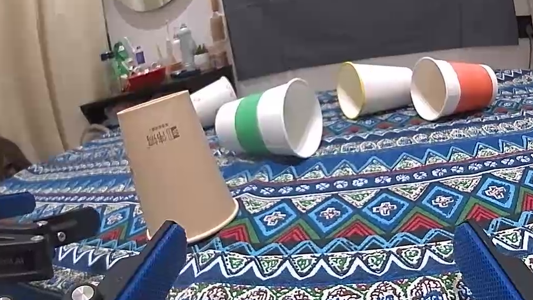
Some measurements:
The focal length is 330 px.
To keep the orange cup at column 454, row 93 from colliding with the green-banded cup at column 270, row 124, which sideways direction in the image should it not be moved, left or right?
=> left
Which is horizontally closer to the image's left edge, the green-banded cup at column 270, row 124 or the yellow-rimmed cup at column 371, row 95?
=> the green-banded cup
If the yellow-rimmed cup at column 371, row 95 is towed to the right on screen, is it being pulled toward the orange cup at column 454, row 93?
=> yes
